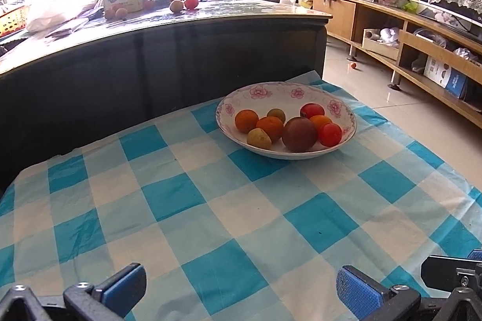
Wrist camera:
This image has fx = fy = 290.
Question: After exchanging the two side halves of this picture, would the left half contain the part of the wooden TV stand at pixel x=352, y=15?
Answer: Yes

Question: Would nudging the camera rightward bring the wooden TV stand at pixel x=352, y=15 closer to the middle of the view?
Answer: Yes

